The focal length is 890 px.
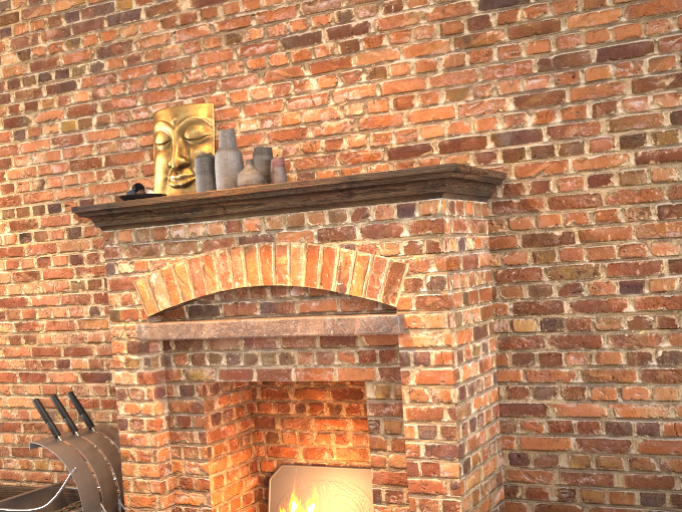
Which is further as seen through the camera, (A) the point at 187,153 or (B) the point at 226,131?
(A) the point at 187,153

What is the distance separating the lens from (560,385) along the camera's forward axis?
12.9ft

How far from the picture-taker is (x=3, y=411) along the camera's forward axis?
18.4ft

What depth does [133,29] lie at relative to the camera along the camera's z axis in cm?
502

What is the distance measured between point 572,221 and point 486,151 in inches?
20.1

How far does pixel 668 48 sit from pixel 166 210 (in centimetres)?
232

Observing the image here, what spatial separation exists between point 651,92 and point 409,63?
113 centimetres

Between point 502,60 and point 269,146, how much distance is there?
129 centimetres

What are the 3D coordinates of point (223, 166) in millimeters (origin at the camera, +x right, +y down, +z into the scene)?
(-579, -441, 4449)

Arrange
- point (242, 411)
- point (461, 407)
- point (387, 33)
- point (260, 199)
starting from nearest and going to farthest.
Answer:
1. point (461, 407)
2. point (260, 199)
3. point (387, 33)
4. point (242, 411)

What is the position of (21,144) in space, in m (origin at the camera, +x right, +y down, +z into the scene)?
(-1.91, -0.66, 5.45)

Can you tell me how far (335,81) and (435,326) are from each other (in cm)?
146

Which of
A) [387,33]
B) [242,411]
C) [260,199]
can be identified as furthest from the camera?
[242,411]

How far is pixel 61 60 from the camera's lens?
5.28 m

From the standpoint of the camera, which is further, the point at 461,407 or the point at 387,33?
the point at 387,33

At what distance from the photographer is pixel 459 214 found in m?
3.75

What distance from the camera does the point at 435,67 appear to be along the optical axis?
4176 millimetres

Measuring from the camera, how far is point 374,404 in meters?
3.87

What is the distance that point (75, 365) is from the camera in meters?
5.30

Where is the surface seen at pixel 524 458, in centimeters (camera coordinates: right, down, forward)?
(84, 93, 400)

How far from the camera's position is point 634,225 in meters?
3.76

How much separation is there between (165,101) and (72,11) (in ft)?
2.81

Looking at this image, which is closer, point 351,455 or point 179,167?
point 351,455
